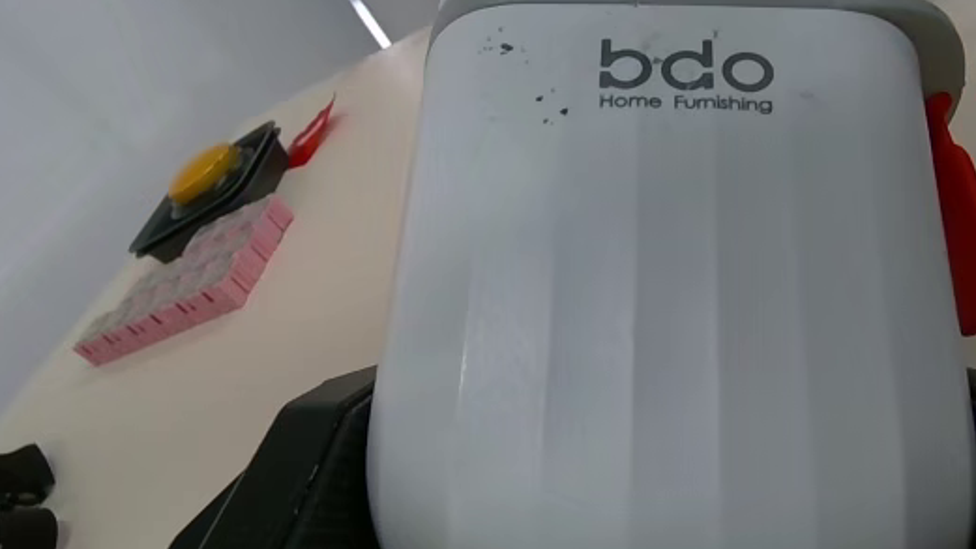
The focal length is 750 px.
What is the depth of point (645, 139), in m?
0.077
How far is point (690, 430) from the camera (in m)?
0.065
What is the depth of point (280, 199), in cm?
53.5
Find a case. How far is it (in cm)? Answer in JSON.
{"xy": [671, 321], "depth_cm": 6.8}
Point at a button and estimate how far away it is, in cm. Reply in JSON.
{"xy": [201, 177], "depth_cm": 52.0}
